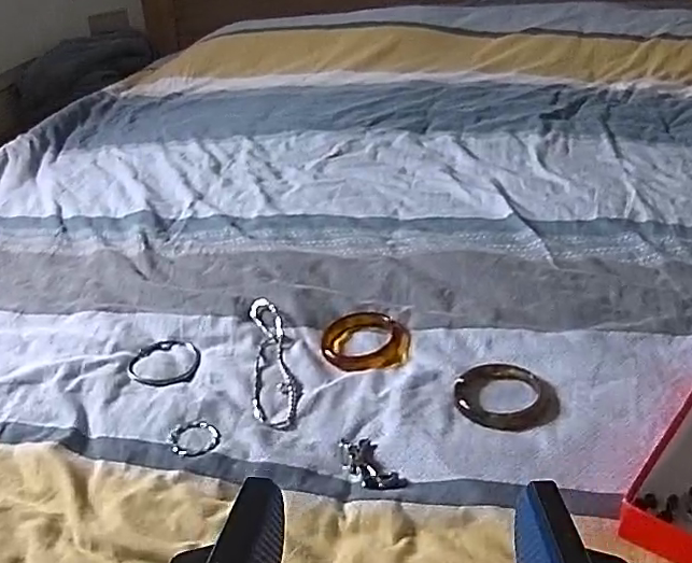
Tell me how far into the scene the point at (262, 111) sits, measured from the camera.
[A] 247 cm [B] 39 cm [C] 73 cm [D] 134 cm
[D]
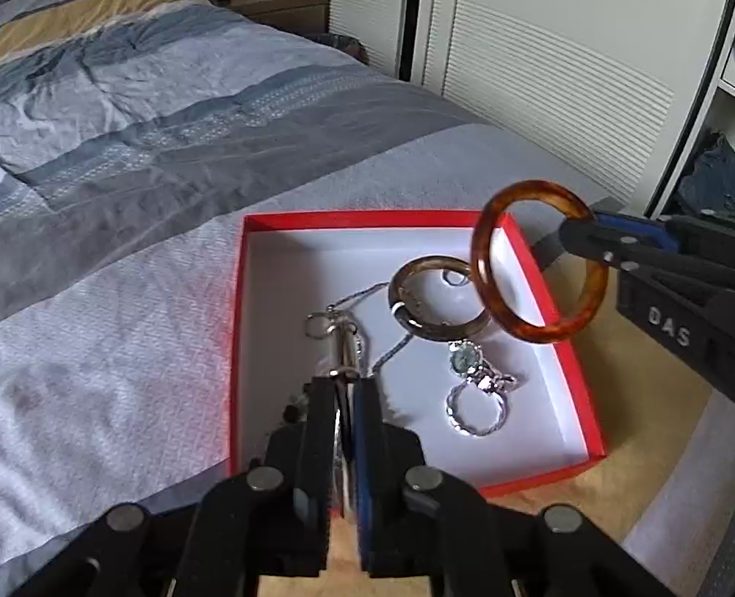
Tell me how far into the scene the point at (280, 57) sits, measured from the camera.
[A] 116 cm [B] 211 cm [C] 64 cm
[C]
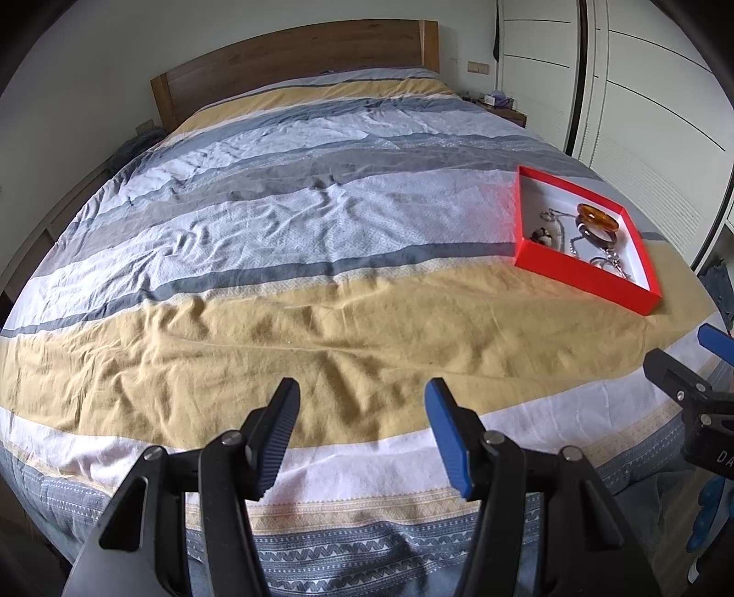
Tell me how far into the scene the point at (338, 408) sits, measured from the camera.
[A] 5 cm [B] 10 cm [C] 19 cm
[C]
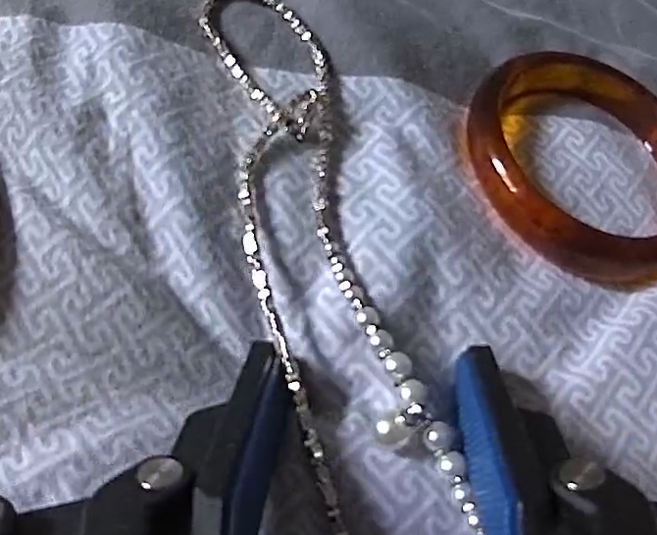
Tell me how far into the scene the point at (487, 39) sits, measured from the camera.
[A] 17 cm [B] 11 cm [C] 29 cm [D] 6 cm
[A]
